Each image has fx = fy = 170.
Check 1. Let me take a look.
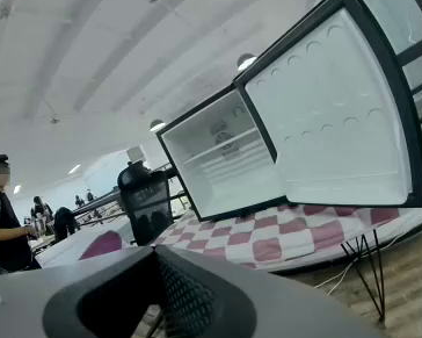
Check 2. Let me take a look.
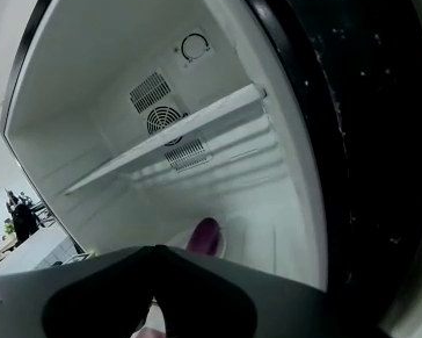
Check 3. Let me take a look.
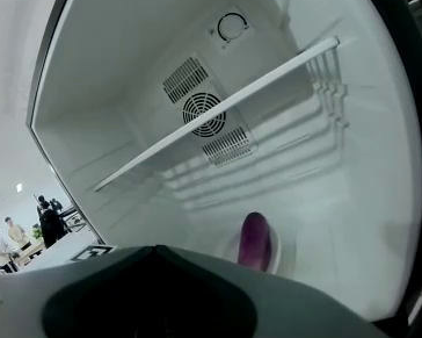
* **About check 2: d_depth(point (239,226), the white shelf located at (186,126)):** 0.23 m.
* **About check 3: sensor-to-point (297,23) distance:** 0.14 m.
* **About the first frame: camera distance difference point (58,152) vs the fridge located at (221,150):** 2.63 m.
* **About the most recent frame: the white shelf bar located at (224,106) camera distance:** 0.14 m.
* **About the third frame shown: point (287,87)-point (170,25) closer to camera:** Point (170,25).
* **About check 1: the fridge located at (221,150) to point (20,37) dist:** 3.44 m.
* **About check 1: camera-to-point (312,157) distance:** 0.49 m.
